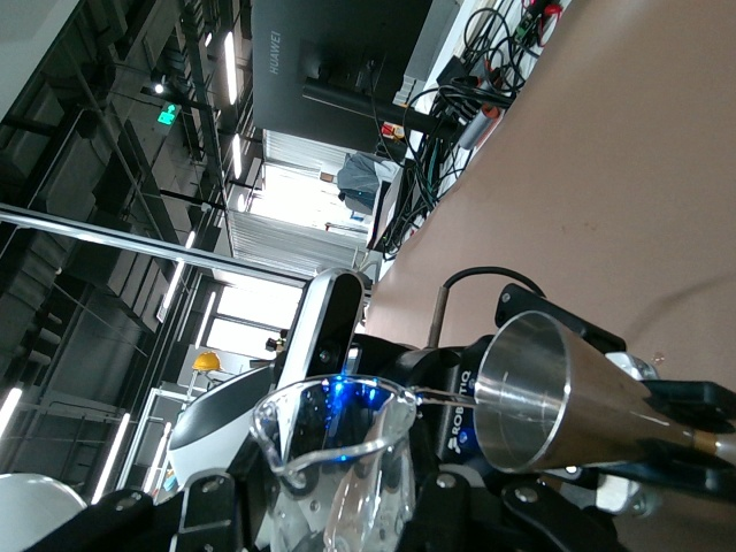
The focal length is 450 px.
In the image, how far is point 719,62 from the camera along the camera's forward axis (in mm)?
287

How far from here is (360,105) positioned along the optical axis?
0.91 m

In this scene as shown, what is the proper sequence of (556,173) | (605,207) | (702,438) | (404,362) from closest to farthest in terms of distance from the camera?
(702,438)
(404,362)
(605,207)
(556,173)

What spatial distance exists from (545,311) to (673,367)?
12.2 centimetres

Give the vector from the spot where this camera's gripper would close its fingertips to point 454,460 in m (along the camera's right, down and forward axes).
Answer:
(0.055, 0.036, 0.068)

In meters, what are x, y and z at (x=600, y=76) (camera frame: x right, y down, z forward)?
(0.218, -0.192, 0.419)

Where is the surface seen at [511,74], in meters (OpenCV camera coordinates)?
(0.223, -0.324, 0.702)

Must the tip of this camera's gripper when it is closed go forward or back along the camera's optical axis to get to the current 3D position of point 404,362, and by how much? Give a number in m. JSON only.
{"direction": "forward", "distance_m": 0.109}

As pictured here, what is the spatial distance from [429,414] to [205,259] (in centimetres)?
125.2

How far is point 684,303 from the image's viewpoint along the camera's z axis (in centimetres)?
26.8

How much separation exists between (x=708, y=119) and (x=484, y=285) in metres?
0.32

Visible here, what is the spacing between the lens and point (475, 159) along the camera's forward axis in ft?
2.41

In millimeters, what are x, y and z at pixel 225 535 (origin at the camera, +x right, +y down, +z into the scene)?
(-29, 52, 89)

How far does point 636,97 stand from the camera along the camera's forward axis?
360mm

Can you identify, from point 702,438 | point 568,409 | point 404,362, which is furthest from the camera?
point 404,362

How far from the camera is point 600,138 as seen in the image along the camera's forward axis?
395mm

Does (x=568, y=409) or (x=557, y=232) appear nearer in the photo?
(x=568, y=409)

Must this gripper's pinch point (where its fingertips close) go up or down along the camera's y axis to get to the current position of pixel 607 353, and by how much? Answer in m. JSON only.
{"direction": "up", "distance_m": 0.030}

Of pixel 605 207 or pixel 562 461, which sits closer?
pixel 562 461

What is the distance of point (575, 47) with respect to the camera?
48.0 centimetres

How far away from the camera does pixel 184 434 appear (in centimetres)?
30.2

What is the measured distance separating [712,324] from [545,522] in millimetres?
215

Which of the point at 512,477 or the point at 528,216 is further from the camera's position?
the point at 528,216

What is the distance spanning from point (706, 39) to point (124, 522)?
16.25 inches

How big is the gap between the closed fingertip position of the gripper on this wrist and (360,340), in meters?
0.12

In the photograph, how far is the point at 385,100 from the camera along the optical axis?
3.230ft

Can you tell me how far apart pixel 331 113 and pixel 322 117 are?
0.03 m
